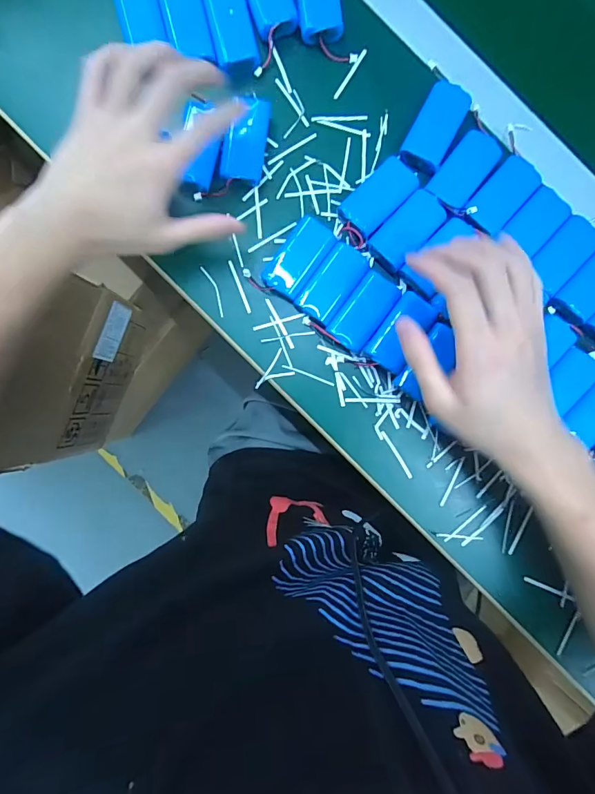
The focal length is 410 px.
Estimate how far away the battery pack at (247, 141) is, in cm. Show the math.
Opposite edges: (250, 97), (239, 180)
Real size ≈ 7.4 cm
Size in pixels = √((250 − 239)² + (180 − 97)²) = 84 px
Depth = focal length × real size / size in pixels = 410 × 7.4 / 84 = 36.1 cm
